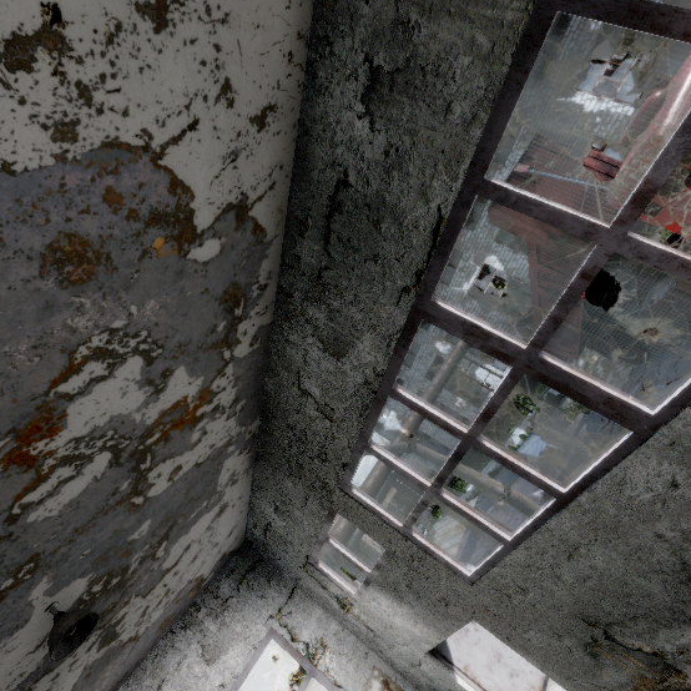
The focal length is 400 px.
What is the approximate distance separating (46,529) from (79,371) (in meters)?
1.88

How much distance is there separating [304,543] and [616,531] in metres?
6.20

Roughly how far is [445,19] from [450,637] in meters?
10.2

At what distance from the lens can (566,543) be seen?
4.86 meters

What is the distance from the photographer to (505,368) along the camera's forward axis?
3102cm

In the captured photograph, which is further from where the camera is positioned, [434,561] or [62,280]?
[434,561]

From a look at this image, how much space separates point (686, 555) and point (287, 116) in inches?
231

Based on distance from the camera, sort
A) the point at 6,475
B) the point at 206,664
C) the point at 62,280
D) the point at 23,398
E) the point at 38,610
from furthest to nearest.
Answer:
the point at 206,664 → the point at 38,610 → the point at 6,475 → the point at 23,398 → the point at 62,280

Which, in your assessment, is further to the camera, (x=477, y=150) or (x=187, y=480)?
(x=187, y=480)

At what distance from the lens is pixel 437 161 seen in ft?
11.4

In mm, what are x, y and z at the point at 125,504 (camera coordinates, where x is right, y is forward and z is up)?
(-2700, 4916, -1939)

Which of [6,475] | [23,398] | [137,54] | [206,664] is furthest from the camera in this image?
[206,664]

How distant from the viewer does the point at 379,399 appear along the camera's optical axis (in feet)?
17.7

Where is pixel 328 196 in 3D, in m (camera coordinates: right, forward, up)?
(-0.18, 4.23, 1.61)

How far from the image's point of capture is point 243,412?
6505mm

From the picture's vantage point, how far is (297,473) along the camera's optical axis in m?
7.47

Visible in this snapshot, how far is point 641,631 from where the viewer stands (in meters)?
4.92

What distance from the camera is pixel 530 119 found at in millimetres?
22245

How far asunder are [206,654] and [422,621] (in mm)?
4923

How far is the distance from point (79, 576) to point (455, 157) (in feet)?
20.5

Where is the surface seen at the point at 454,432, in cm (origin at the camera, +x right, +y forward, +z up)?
(134, 499, -106)

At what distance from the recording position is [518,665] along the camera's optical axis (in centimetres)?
836

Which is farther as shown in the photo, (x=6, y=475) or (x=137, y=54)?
(x=6, y=475)
